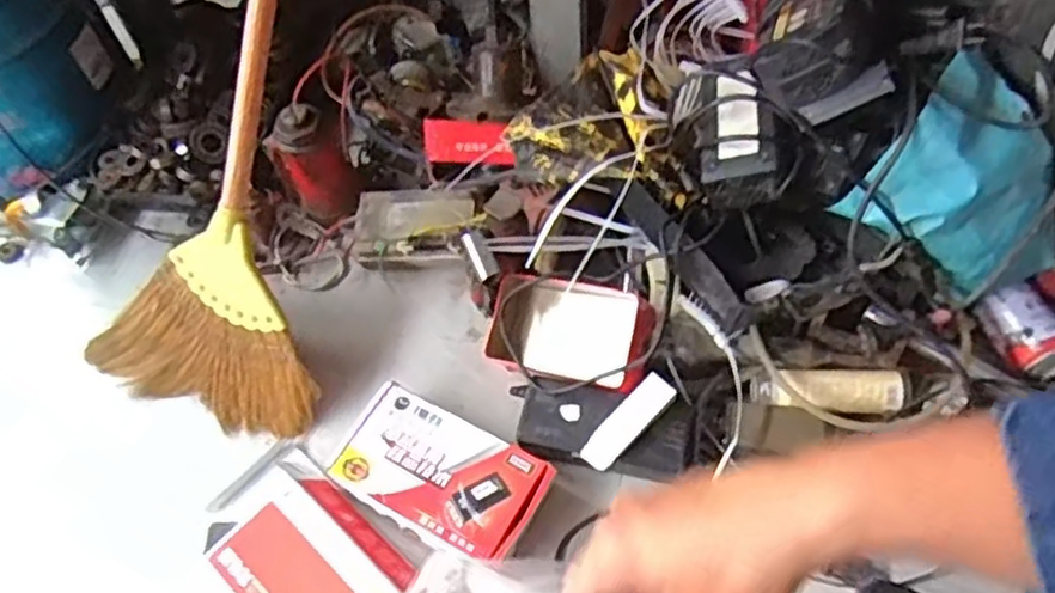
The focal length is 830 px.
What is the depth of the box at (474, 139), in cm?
98.5
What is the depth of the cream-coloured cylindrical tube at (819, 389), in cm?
85.9
